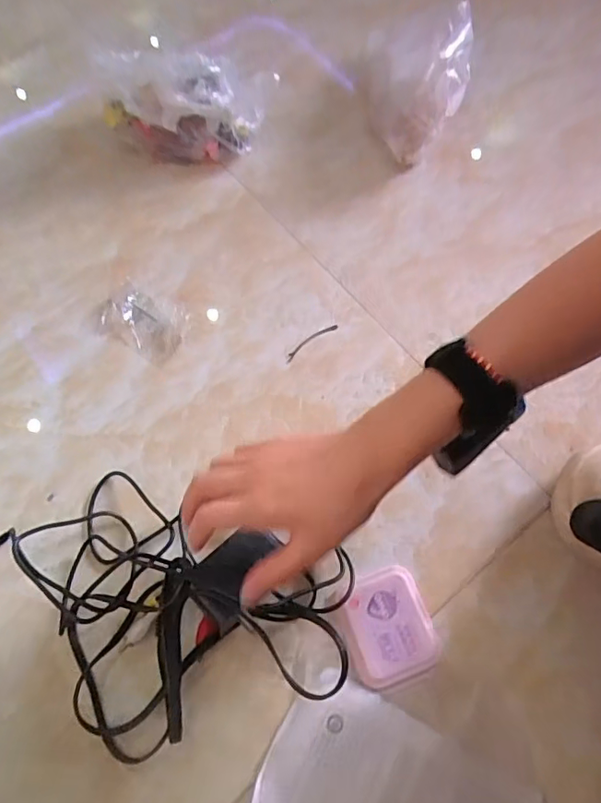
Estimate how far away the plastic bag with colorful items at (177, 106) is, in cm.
54.0
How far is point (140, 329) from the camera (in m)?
0.48
